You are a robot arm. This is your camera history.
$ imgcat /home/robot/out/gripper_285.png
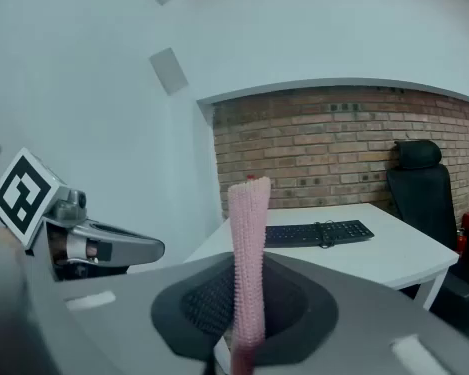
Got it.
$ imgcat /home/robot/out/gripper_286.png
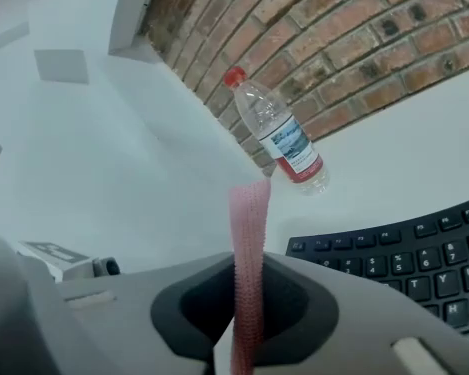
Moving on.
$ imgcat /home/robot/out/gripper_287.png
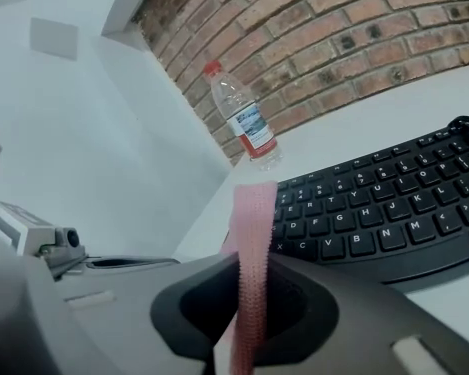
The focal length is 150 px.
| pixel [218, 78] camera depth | 0.231 meters |
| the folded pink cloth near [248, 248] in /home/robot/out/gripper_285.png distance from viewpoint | 0.081 meters |
